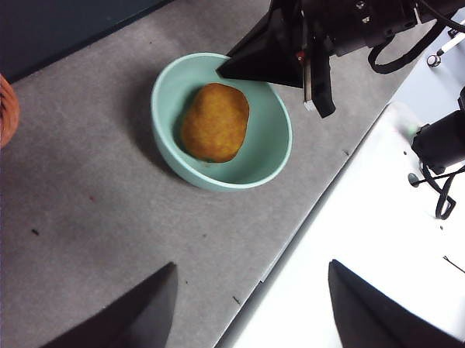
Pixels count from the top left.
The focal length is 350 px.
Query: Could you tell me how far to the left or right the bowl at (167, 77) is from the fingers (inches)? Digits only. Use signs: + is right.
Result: -2.7
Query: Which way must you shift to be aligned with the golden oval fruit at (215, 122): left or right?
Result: left
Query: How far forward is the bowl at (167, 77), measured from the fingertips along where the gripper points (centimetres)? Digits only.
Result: 17.9
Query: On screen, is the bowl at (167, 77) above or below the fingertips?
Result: above
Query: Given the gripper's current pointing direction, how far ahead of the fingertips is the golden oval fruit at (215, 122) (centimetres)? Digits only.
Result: 17.9
